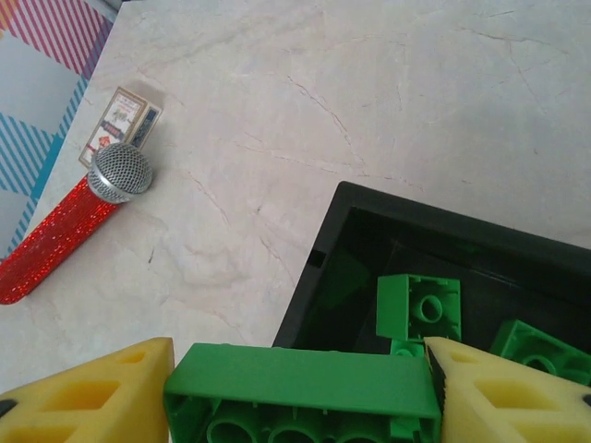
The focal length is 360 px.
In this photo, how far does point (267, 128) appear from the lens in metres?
0.28

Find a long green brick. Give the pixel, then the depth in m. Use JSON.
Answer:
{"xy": [300, 383], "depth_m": 0.080}

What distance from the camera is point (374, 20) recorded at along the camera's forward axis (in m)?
0.26

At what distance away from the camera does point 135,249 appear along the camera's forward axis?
0.33 m

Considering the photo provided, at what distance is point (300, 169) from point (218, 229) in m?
0.08

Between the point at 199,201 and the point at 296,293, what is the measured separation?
176mm

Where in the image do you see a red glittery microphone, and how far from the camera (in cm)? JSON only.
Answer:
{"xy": [51, 244], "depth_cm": 34.2}

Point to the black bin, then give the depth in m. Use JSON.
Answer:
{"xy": [318, 269], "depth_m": 0.150}

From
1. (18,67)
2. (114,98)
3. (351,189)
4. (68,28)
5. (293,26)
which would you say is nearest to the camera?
(351,189)

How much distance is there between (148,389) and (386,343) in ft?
0.51

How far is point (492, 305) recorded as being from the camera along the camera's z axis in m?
0.18

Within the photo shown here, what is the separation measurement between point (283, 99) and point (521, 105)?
16.2cm

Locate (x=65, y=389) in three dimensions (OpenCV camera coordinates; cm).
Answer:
(-4.4, 3.3, 7.0)

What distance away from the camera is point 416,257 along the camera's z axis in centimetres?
20.6

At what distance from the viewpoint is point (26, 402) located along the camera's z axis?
2.50 inches

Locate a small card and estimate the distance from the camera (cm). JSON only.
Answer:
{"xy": [125, 117], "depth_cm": 35.2}

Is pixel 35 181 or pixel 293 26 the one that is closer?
pixel 293 26

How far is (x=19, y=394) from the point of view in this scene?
65 millimetres

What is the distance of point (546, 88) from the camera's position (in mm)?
196

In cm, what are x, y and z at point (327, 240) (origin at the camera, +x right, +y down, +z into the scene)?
(1.5, 0.7, 15.1)

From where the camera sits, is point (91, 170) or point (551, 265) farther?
point (91, 170)
